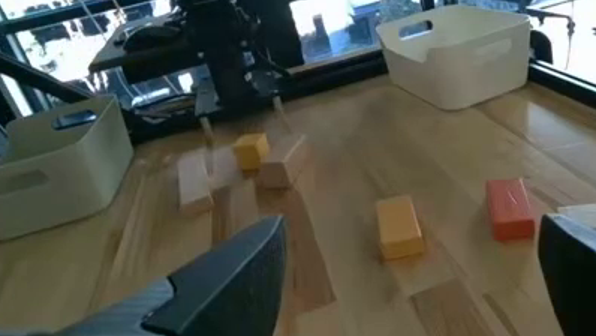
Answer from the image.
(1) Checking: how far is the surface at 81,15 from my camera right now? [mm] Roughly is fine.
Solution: ~3435 mm
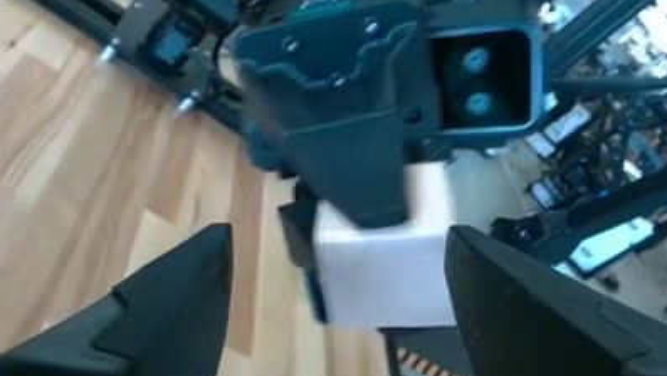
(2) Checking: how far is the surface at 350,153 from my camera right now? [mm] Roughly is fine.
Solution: ~177 mm
